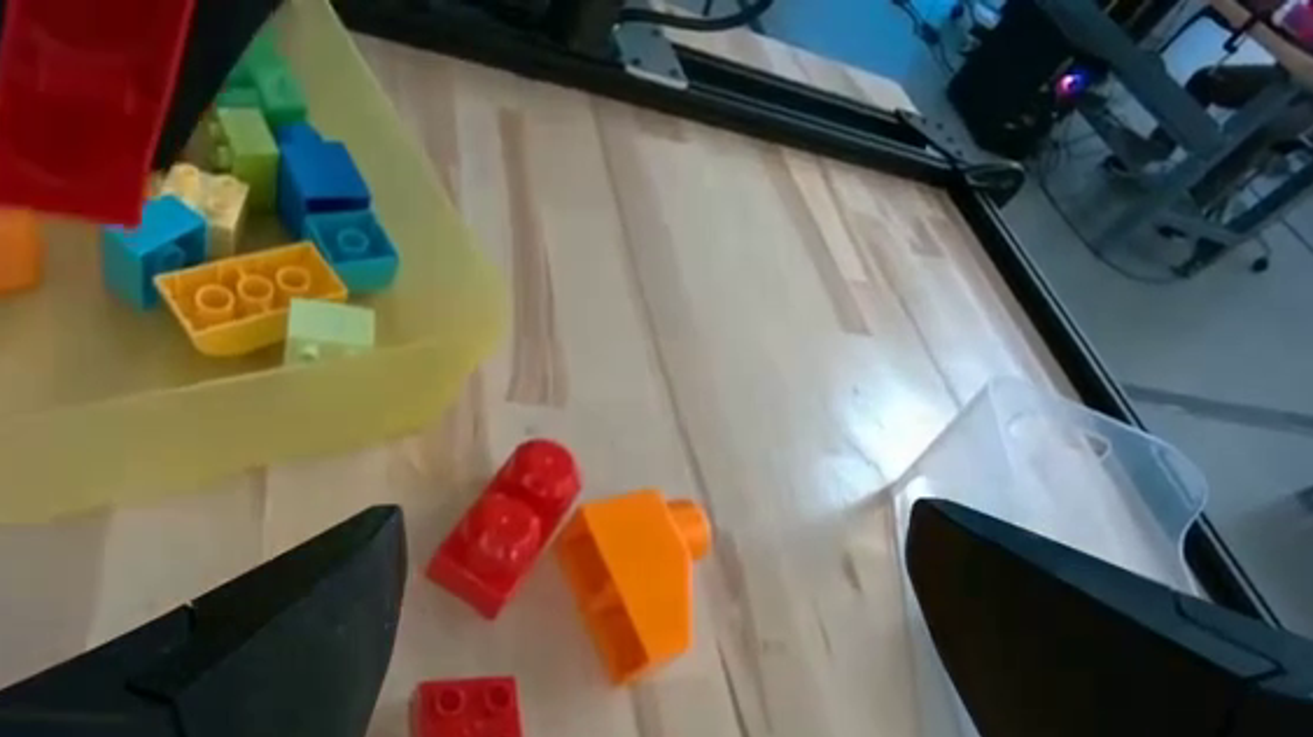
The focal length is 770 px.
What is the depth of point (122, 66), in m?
0.168
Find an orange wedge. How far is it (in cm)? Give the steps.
Position in the image: (633, 572)
Edge pixels: (612, 499), (682, 649)
Span in the image = √((682 - 612)² + (649 - 499)²) = 166 px
Actual span ≈ 6.1 cm
Distance = focal length · actual span / span in the image = 770 · 6.1 / 166 = 28.3 cm
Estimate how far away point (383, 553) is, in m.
0.096
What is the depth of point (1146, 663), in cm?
6.8
